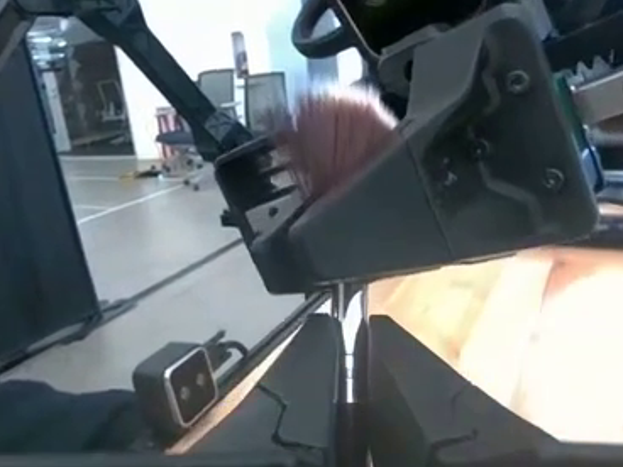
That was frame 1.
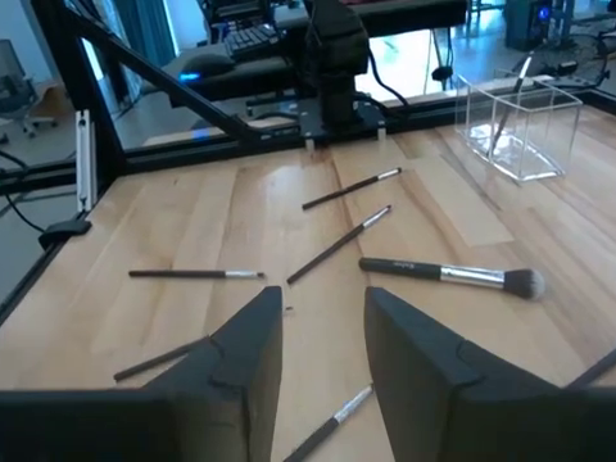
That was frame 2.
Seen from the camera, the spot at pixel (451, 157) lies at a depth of 0.54 m.
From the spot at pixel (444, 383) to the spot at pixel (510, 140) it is 0.49 m.
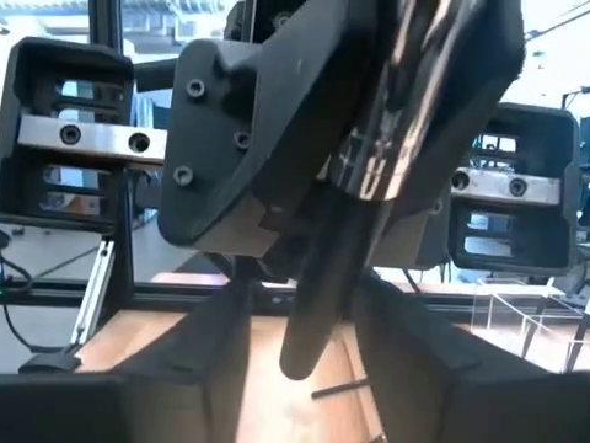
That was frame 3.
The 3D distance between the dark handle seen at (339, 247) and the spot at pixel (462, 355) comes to 0.03 m.
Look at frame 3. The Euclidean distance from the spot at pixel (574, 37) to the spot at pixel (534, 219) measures 4.89 m.
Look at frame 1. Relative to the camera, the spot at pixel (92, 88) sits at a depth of 5.29 m.
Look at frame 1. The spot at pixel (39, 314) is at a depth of 2.28 m.
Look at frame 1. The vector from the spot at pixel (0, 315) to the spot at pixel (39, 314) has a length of 0.17 m.
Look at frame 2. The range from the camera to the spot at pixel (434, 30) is 0.94 m.
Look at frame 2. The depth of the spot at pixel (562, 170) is 0.48 m.
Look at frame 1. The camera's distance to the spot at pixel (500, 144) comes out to 0.13 m.
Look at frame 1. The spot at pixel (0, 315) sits 2.13 m from the camera.
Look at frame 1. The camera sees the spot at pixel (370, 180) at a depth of 0.11 m.
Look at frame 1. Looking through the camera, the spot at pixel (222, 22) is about 5.13 m away.
